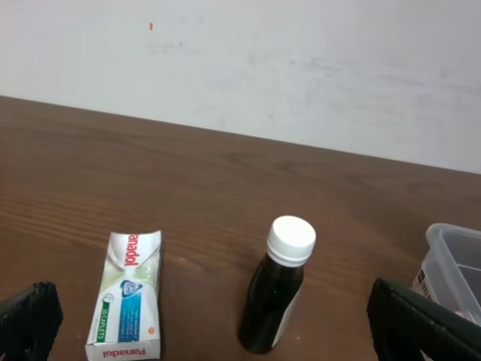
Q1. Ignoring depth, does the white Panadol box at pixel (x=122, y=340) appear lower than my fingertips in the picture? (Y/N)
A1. Y.

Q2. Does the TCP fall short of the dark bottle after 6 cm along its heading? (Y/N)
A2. Y

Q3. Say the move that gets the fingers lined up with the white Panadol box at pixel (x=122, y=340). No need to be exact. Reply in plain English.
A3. 6 cm to the left and 13 cm down to line up with the white Panadol box.

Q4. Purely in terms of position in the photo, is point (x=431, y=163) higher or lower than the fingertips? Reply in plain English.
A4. Point (x=431, y=163) is higher in the photo.

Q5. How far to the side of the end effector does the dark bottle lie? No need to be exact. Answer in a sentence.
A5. That's 5 cm to the right.

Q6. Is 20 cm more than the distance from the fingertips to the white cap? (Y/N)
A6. Y

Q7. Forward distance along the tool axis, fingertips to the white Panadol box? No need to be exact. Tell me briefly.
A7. Still 8 cm.

